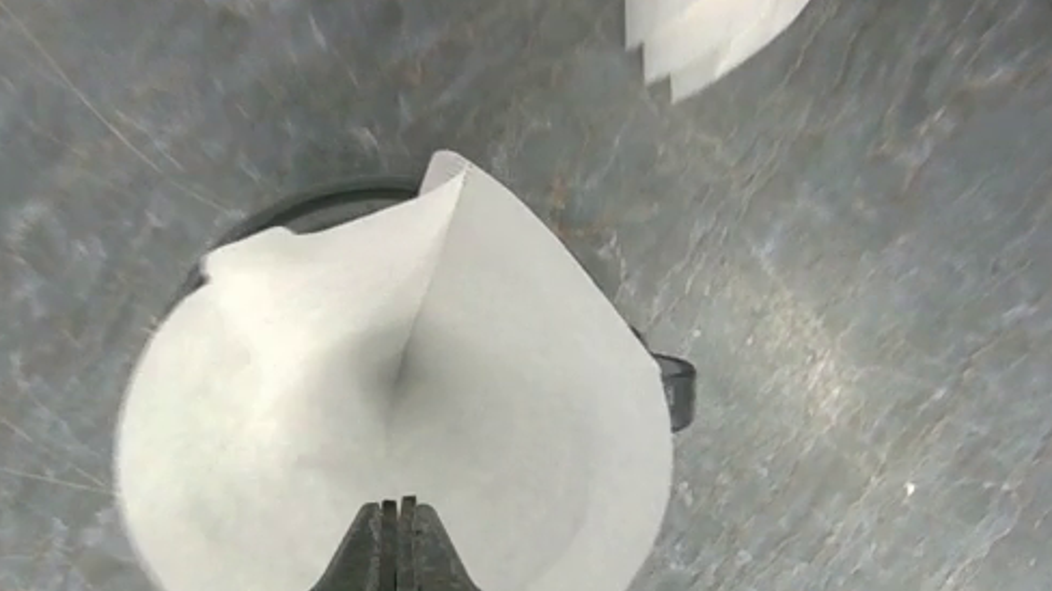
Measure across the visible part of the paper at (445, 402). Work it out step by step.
Actual size: about 10.6 cm
Endpoints: (126, 398), (665, 405)
Apparent size = sqrt((665 - 126)^2 + (405 - 398)^2) = 539 px
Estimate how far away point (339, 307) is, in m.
0.21
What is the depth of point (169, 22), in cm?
34.1
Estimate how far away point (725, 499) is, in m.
0.39
